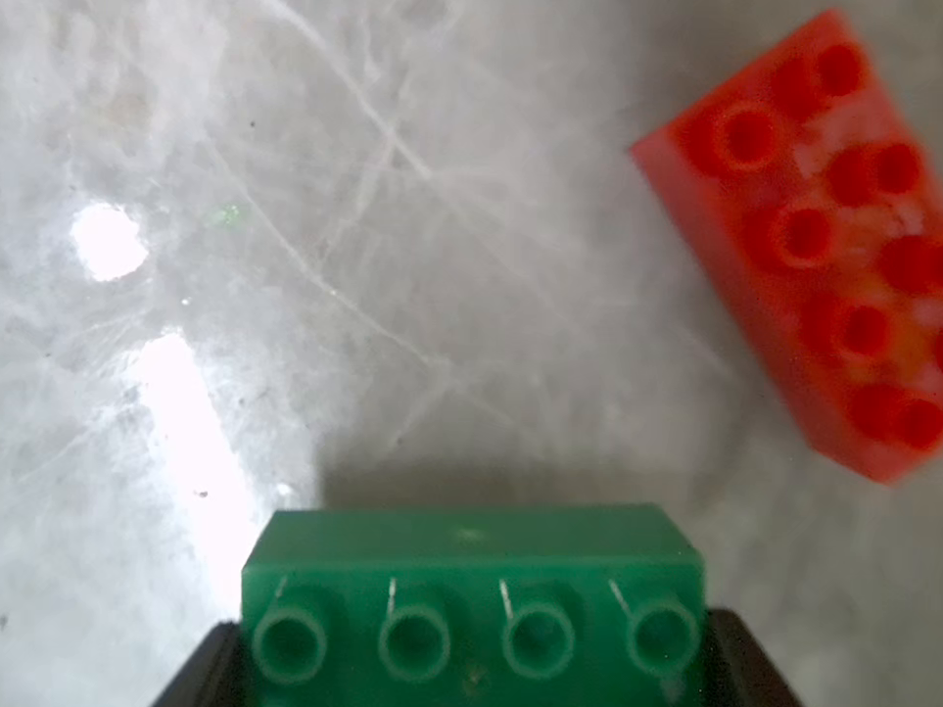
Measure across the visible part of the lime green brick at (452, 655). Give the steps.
Actual span ≈ 5.7 cm
Opposite edges: (248, 660), (698, 651)
Span in the image = √((698 − 248)² + (660 − 651)²) = 450 px
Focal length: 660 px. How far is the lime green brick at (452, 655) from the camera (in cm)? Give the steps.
Depth = focal length × actual span / span in the image = 660 × 5.7 / 450 = 8.4 cm
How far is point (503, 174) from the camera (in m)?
0.12
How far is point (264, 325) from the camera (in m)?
0.12
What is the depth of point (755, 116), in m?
0.10
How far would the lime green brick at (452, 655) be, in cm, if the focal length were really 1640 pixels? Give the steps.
Depth = focal length × actual span / span in the image = 1640 × 5.7 / 450 = 20.8 cm
